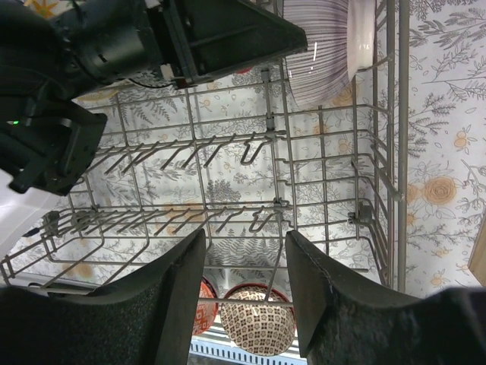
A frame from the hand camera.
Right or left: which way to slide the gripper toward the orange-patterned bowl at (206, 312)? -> left
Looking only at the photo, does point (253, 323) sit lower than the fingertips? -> yes
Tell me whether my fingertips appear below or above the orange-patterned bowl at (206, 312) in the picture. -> above
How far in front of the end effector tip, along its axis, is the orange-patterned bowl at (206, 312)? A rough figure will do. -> 8cm
